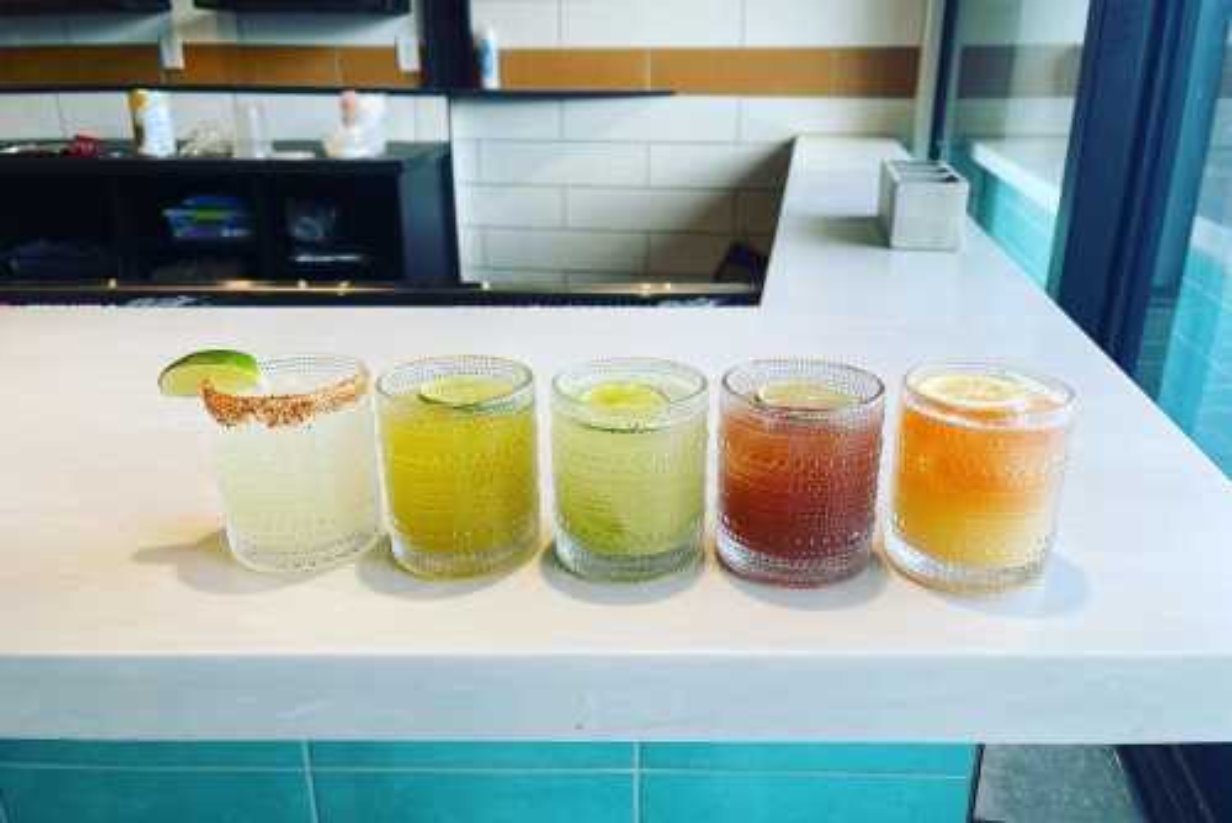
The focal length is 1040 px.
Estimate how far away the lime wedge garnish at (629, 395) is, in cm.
77.1
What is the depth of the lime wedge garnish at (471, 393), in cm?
79.3
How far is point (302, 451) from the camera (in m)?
0.771
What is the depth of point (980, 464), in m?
0.735
